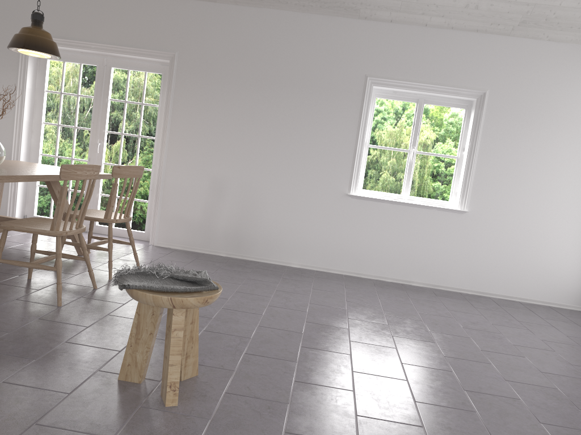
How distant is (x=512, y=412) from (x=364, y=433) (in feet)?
2.97

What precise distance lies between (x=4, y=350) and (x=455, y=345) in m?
2.74

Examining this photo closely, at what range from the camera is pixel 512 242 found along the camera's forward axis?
5.19 m

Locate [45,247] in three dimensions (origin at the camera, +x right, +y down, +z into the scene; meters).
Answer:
(-2.29, 0.28, 4.70)

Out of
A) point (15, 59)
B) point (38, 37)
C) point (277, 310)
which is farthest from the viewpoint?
point (15, 59)

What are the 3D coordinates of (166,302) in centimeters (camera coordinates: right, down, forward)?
(-51, 35, 205)

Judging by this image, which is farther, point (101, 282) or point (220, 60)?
point (220, 60)

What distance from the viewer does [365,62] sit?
516 cm

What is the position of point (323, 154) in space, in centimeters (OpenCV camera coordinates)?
(34, -66, 528)

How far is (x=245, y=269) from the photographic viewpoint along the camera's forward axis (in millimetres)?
4942

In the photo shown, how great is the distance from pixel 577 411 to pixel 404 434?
44.9 inches

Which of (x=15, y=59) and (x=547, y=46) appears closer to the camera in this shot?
(x=547, y=46)

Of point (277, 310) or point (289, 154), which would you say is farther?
point (289, 154)

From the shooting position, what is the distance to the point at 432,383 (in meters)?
2.76

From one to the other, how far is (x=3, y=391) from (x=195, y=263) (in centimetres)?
287

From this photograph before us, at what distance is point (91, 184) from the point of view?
3382 mm

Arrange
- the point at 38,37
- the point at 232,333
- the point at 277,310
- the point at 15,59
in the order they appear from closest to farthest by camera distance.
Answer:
the point at 232,333, the point at 277,310, the point at 38,37, the point at 15,59

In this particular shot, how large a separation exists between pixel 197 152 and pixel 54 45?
1.70 meters

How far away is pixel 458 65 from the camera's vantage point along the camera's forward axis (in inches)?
200

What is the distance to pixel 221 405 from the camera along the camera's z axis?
219 cm

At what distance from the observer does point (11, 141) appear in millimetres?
5566

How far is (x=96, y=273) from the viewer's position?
4.04m

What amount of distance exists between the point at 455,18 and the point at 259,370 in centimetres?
401
